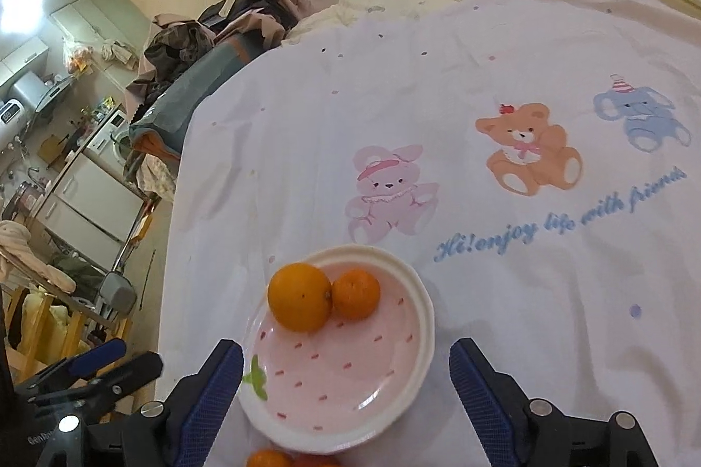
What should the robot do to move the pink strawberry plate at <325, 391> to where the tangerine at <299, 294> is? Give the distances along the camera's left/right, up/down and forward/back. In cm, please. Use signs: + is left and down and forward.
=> 2.2, -8.7, 0.8
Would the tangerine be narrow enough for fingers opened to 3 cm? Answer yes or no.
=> No.
